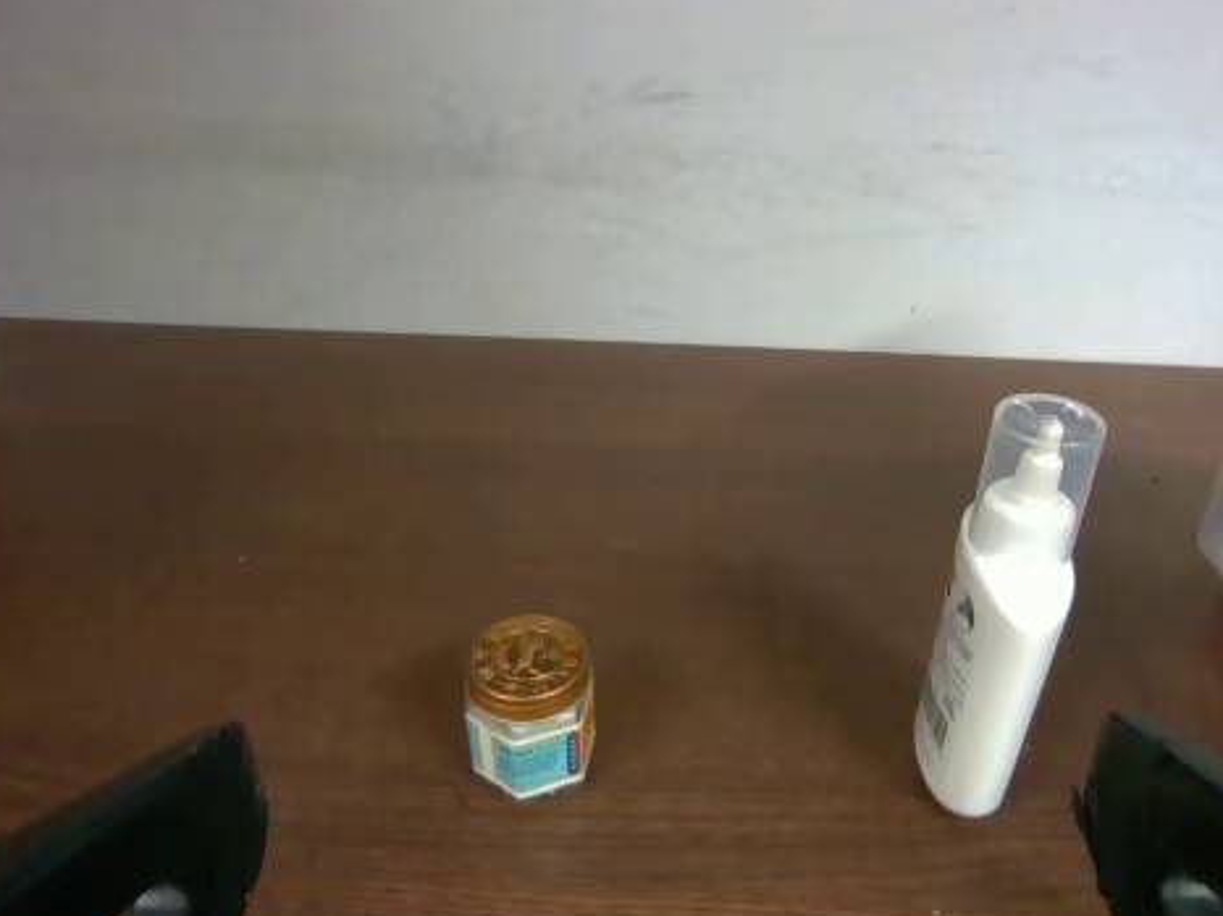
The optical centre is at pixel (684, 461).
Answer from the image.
1. Suppose the camera sits at the origin with axes x right, y up, z backward. Where, in centimeters, is the white bottle?
(9.3, -3.3, -23.9)
2. Suppose the camera sits at the origin with axes x right, y up, z backward. Where, in centimeters, is the small gold-lidded jar?
(-4.8, -8.1, -26.6)
